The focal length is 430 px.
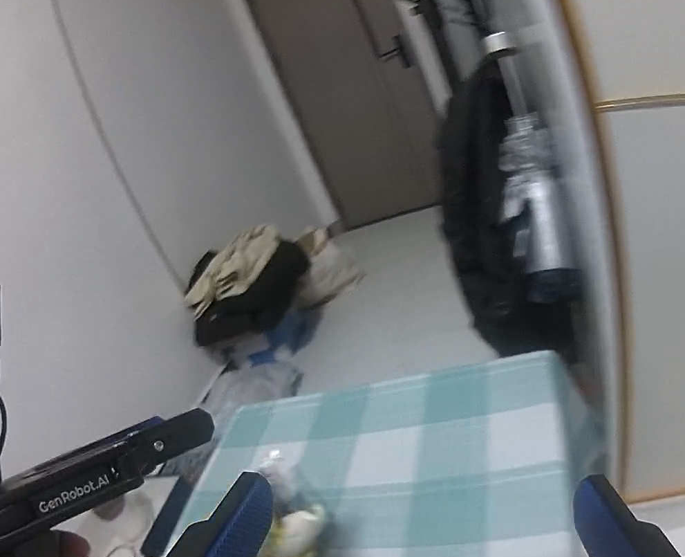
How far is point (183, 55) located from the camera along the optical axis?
1.799 metres

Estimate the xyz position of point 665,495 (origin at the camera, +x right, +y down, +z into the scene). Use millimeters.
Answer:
(469, 305, 429)

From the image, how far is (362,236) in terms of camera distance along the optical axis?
8.347 feet

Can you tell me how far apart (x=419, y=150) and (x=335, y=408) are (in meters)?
2.219

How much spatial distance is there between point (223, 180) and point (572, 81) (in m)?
1.859

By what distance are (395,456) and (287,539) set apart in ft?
0.448

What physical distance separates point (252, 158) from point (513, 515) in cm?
219.4

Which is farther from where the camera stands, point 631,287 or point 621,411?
point 621,411

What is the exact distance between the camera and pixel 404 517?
1.046ft

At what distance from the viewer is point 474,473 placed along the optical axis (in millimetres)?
325

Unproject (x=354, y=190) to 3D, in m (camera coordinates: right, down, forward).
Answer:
(0.062, -0.565, 2.710)

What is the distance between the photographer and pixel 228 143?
2035 millimetres

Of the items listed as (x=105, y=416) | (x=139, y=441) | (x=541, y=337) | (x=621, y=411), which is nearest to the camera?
(x=139, y=441)

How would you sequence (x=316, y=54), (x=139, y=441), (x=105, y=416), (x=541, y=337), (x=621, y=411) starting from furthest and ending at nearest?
(x=316, y=54) → (x=105, y=416) → (x=541, y=337) → (x=621, y=411) → (x=139, y=441)

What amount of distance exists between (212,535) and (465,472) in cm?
30.5

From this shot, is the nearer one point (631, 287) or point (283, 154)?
point (631, 287)

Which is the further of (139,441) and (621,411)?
(621,411)

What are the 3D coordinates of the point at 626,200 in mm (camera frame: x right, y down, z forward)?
(227, -76, 292)

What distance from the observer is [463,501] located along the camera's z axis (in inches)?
12.01

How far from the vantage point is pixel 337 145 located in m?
2.598

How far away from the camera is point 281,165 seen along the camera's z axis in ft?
8.075

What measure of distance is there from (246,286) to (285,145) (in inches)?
57.40

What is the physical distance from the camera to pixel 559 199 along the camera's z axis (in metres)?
0.435
